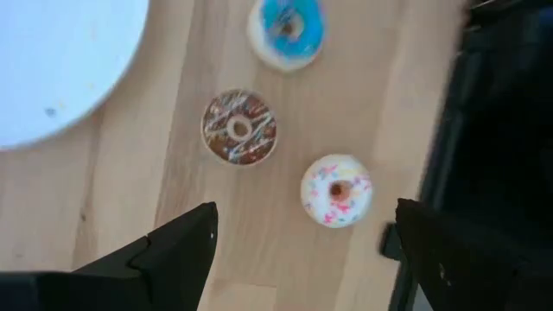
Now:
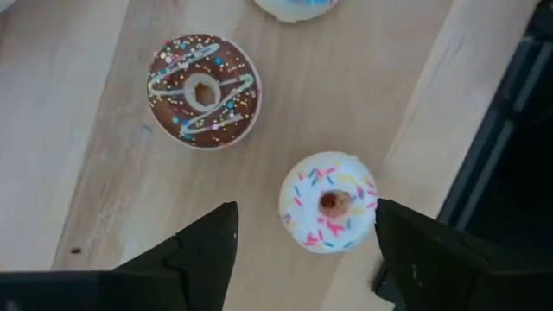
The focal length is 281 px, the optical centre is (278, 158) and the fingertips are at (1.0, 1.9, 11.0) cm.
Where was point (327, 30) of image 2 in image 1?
[316, 73]
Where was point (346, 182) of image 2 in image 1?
[346, 174]
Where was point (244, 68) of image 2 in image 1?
[266, 108]
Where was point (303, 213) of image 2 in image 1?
[319, 201]
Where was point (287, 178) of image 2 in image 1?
[304, 178]
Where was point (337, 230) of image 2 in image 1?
[345, 209]
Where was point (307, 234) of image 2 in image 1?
[324, 215]
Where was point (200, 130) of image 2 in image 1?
[242, 153]
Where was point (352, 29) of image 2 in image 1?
[333, 69]
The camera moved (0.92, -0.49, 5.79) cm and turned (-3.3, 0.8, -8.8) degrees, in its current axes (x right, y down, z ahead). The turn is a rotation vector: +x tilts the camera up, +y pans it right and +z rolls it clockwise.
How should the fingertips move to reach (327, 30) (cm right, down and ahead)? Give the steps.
Same point in image 1: (316, 73)
Lens distortion: small
Without the rotation = (316, 73) rotated by (3.3, -0.8, 8.8) degrees = (327, 62)
Disparity in y = 62 - 30 = 32 px
Pixels from centre = 62 - 158 = -96 px
Depth = (focal length * move down - pixels from centre * move ahead) / disparity = (281 * (-0.49) - (-96) * 5.79) / 32 = (-137.69 - (-555.84)) / 32 = 418.15 / 32 = 13.1 cm
Right of the camera = (x - centre x) * depth / focal length = (327 - 278) * 13.1 / 281 = 2.3 cm
Down from the camera = (y - centre y) * depth / focal length = (30 - 158) * 13.1 / 281 = -6.0 cm
Offset = (right, down, depth) - fingertips = (2.3, -6.0, 13.1) - (1.0, 1.9, 11.0) = (1.3, -7.9, 2.1) cm
Is that point where the fingertips would close? no
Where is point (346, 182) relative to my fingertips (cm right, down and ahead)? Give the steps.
Same point in image 1: (346, 174)
Lens distortion: small, but the parallax is too slight for a reliable depth
Estimated depth ~ 12.9 cm
Right of the camera = (x - centre x) * depth / focal length = (346 - 278) * 12.9 / 281 = 3.1 cm
Down from the camera = (y - centre y) * depth / focal length = (182 - 158) * 12.9 / 281 = 1.1 cm
Offset = (right, down, depth) - fingertips = (3.1, 1.1, 12.9) - (1.0, 1.9, 11.0) = (2.1, -0.8, 1.9) cm
Is that point where the fingertips would close? no
